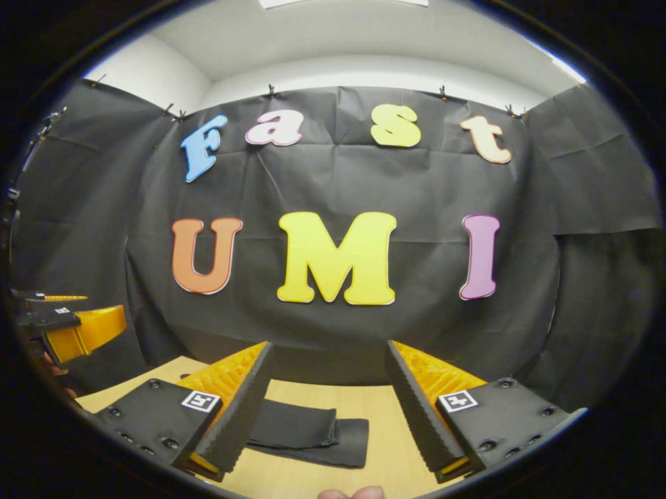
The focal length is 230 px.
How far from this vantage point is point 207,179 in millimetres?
705

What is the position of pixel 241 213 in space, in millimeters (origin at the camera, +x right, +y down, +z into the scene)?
(-314, -140, 707)

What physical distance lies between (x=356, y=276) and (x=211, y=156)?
736 millimetres

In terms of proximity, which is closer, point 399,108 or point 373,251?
point 373,251

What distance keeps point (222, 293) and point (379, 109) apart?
101.7 cm

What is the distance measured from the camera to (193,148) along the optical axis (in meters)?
0.683

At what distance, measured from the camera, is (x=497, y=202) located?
0.644m

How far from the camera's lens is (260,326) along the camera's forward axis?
2.100ft

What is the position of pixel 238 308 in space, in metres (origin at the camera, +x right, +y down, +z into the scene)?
(-0.306, 0.218, 0.654)

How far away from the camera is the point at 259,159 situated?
73.3cm

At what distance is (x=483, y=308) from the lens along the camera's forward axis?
607 mm

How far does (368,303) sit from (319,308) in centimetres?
14.5

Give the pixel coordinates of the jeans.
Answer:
(308, 430)

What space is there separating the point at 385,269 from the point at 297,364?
444 mm

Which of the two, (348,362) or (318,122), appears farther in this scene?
(318,122)

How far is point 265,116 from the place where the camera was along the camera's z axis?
30.24 inches

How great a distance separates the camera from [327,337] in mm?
620
